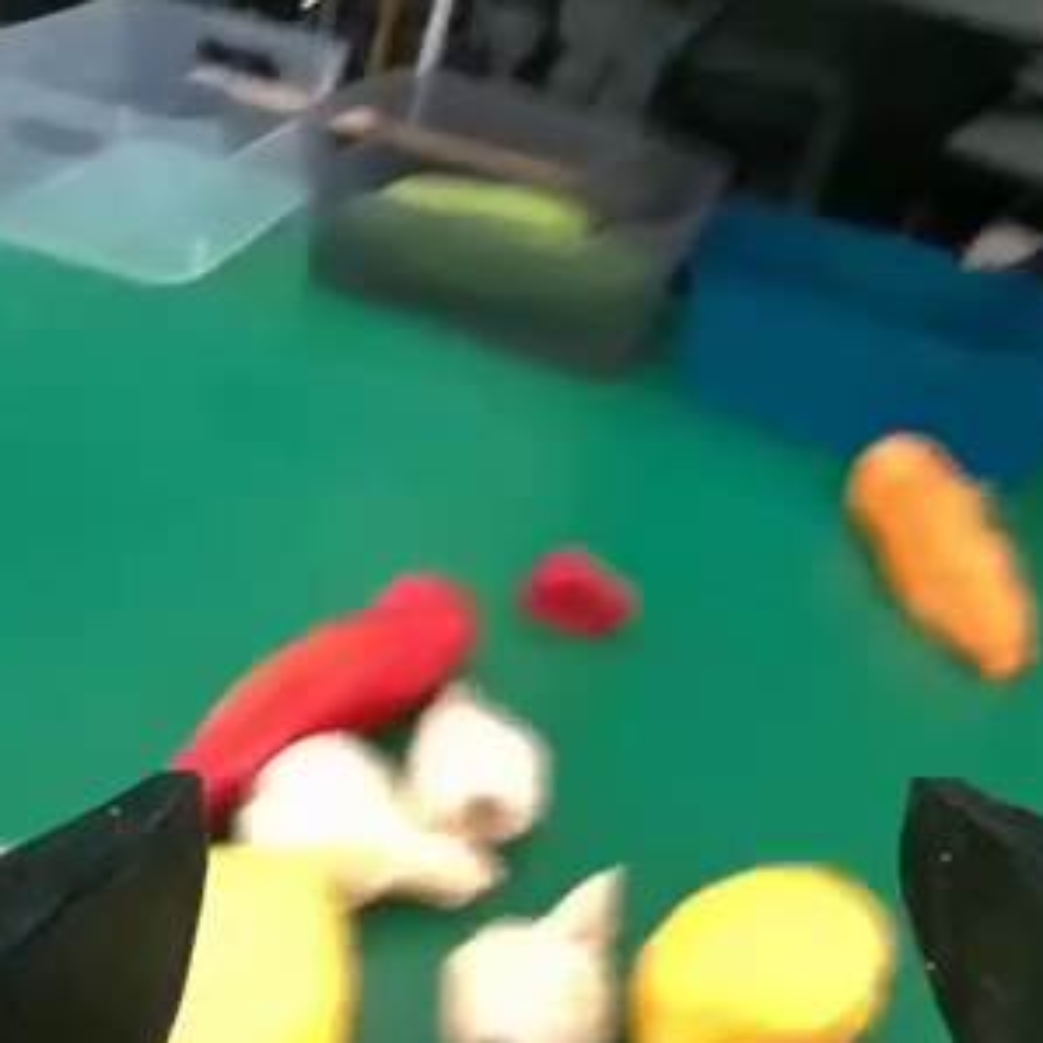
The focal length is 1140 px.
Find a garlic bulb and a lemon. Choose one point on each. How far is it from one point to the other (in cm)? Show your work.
Garlic bulb: at (323, 810), depth ≈ 28.1 cm
Lemon: at (764, 960), depth ≈ 25.2 cm
Offset across the image ≈ 10.5 cm
Depth offset = 28.1 − 25.2 = 2.9 cm
Total distance = √(offset across the image² + depth offset²) = √(10.5² + 2.9²) = 10.9 cm
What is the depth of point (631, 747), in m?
0.368
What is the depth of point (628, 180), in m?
0.639
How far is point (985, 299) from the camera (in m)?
0.582
